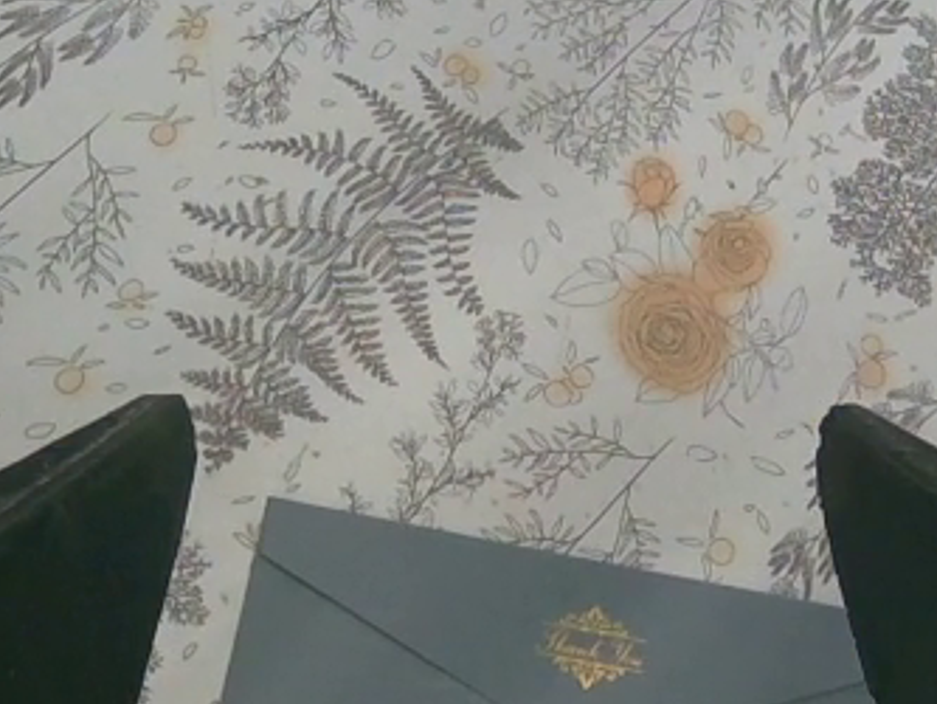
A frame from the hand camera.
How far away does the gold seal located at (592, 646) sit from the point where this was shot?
35.4 cm
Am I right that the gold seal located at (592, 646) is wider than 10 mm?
yes
